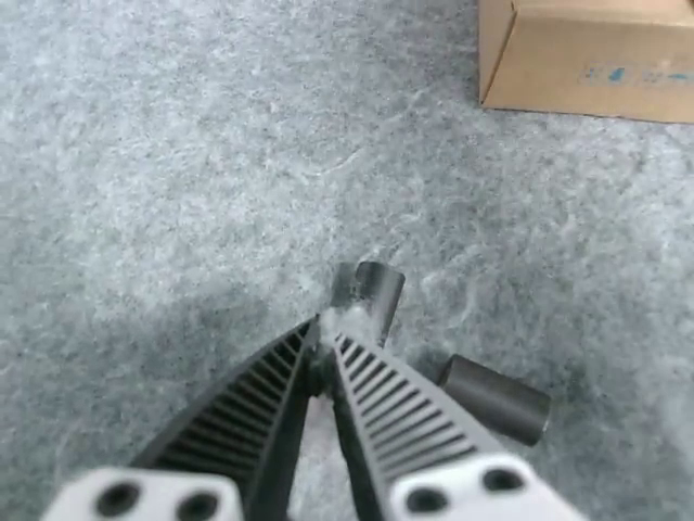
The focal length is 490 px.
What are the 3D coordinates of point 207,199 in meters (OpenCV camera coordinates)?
(-0.056, -0.024, 0.197)

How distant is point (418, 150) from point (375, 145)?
0.018 m

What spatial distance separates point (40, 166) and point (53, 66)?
2.14 inches

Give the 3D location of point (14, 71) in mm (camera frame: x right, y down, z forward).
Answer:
(-153, -87, 225)

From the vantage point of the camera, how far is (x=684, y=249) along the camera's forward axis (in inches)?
7.31

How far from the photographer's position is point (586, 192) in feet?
0.641

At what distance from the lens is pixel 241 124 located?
21.1cm

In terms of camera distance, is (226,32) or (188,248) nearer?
(188,248)

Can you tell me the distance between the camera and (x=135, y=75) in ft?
0.729

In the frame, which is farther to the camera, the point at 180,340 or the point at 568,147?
the point at 568,147

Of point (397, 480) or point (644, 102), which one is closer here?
point (397, 480)

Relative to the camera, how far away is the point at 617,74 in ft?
0.606

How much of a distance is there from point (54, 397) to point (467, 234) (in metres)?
0.160

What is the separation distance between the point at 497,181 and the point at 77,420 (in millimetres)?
178

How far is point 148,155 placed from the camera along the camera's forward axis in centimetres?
20.6

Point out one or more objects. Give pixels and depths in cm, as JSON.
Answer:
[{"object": "black sleeve", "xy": [370, 290], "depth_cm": 16.8}]

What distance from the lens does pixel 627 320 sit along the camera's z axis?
0.176m

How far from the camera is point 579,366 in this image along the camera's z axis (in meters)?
0.170
